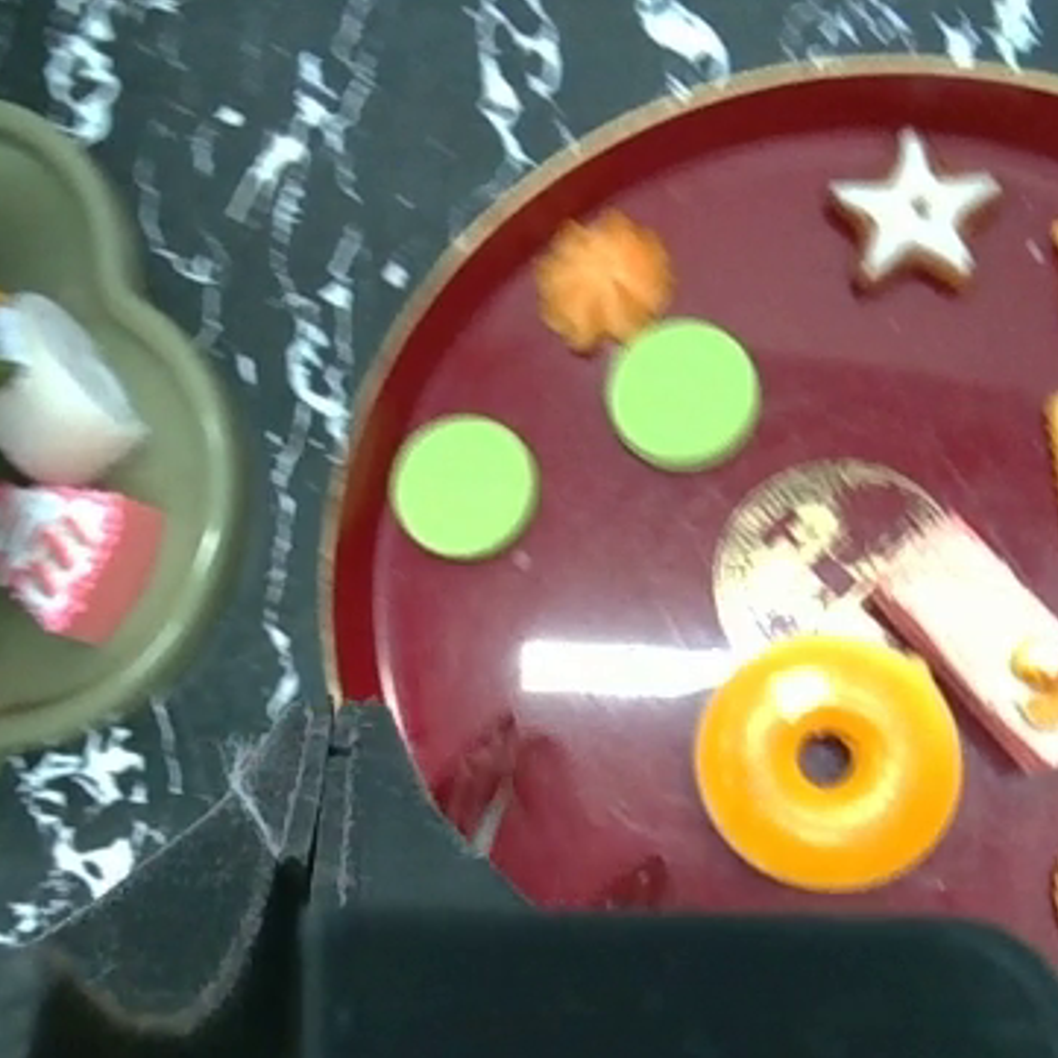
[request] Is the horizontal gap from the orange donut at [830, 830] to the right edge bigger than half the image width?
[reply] no
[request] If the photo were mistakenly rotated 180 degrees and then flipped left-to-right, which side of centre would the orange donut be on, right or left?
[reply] right
